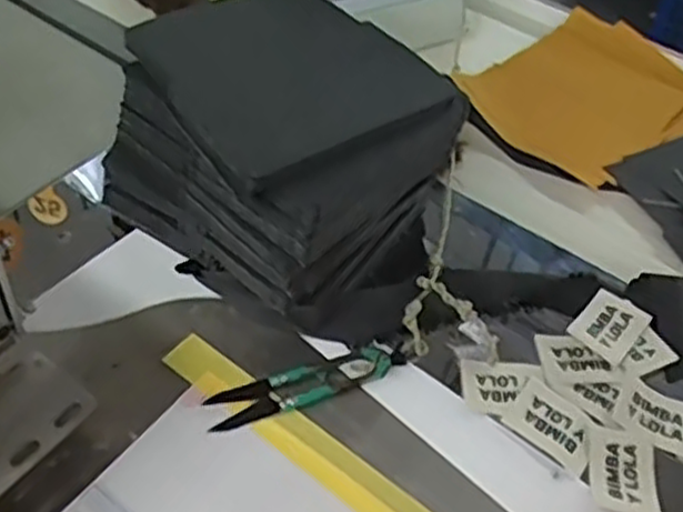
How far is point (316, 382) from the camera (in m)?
0.43
